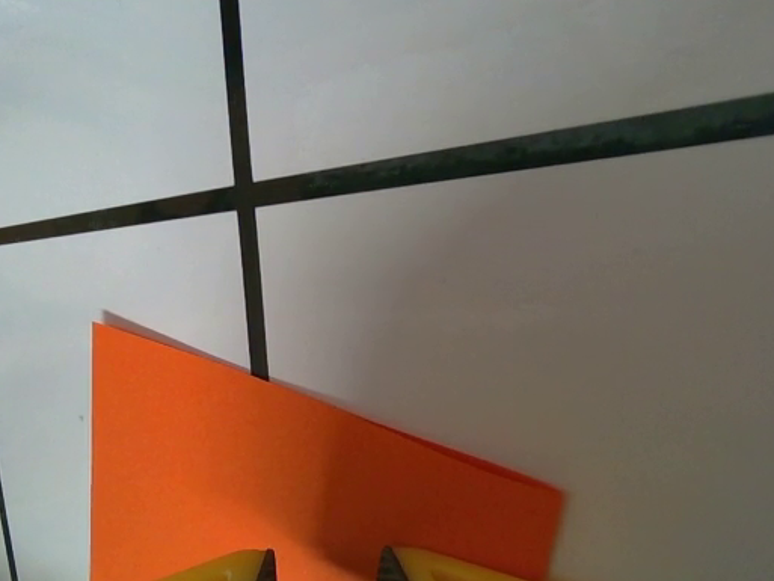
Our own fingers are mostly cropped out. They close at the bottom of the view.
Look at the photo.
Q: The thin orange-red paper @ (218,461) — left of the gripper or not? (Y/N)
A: Y
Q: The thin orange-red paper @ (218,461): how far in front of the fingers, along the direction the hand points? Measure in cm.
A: The thin orange-red paper @ (218,461): 2cm.
